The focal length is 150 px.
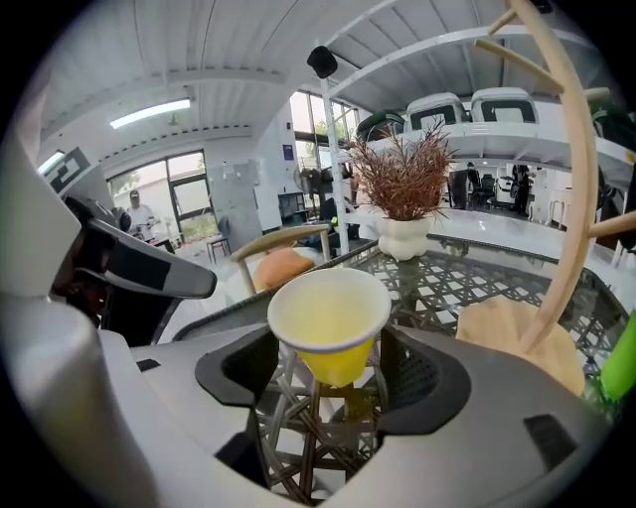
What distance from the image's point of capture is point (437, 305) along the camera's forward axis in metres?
0.172

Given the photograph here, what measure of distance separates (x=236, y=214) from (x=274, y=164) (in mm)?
1669

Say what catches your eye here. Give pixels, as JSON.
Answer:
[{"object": "yellow cup", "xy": [330, 322]}]

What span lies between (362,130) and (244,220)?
3.129m

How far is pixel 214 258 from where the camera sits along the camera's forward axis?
2762mm

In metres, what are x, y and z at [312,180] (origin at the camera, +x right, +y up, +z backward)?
(-0.374, 2.051, -3.981)

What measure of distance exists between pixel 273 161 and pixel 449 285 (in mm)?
4309

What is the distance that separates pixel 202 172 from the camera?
8.848ft

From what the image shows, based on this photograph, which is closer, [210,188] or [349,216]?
[349,216]

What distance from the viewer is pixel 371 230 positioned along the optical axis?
151.1cm

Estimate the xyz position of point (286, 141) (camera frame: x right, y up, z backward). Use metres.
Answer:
(-1.074, 3.061, -3.501)

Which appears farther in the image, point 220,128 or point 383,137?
point 220,128

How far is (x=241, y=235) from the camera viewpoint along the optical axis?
3.137m

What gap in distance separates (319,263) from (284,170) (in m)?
3.542

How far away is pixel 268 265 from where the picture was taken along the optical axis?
3.935 feet

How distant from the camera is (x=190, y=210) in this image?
273.4 cm

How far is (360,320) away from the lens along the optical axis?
2.69 inches

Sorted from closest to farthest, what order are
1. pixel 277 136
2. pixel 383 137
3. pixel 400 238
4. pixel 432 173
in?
pixel 432 173
pixel 400 238
pixel 383 137
pixel 277 136
